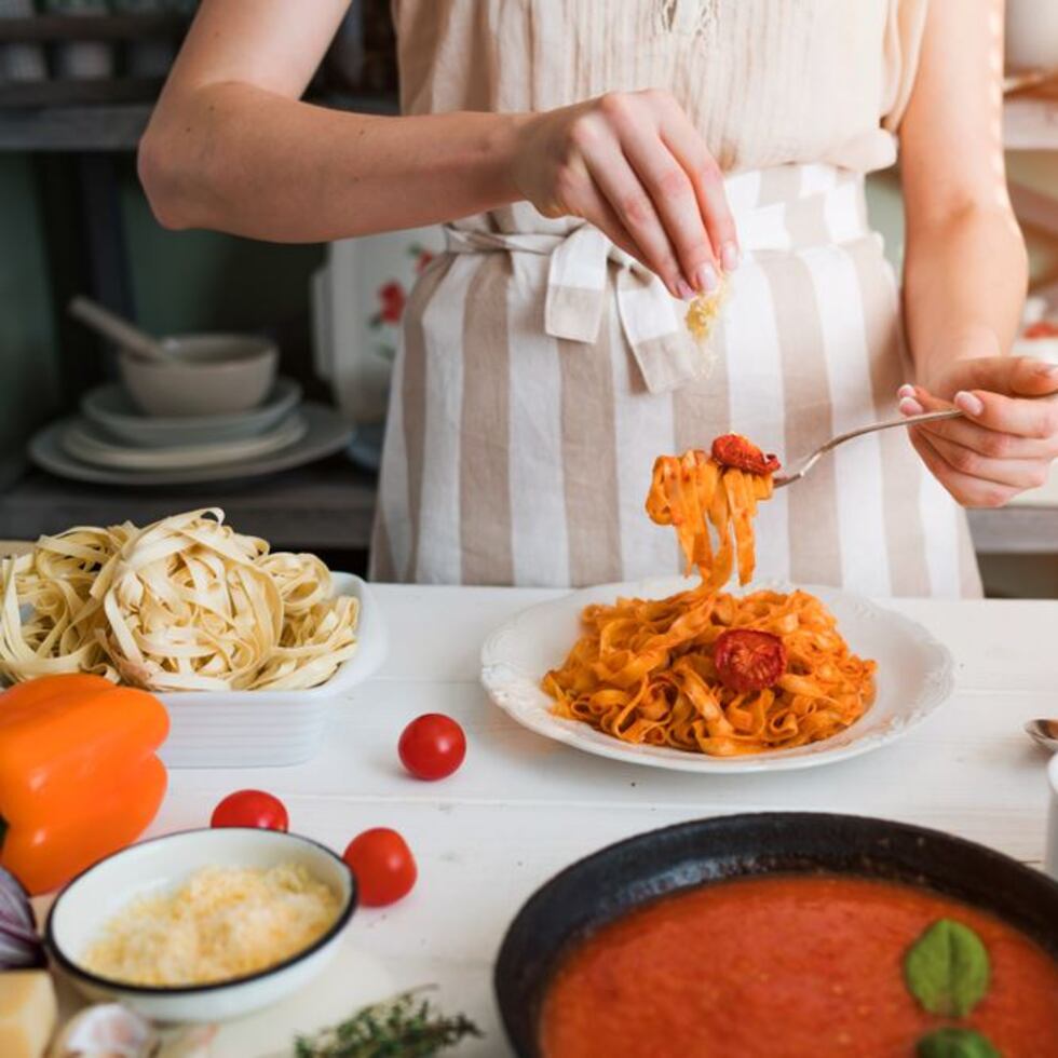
Prompt: Distance between the white dinner plate seen at [857, 623] and the bowl of grated parmesan seen at [202, 922] please
Options: 0.526 m | 0.272 m
Response: 0.526 m

Prompt: Could you tell me how long the grated cheese in bowl seen at [214, 927] is in the real world?
Options: 0.116 m | 0.192 m
Response: 0.116 m

Prompt: Please compare the black rimmed white bowl seen at [170, 875] and the plate of pasta seen at [715, 649] and say which is nearer to the camera.
Options: the black rimmed white bowl | the plate of pasta
Response: the black rimmed white bowl

Prompt: What is the maximum extent of the bowl of grated parmesan seen at [202, 922]?
Options: 0.136 m | 0.072 m | 0.038 m
Response: 0.136 m

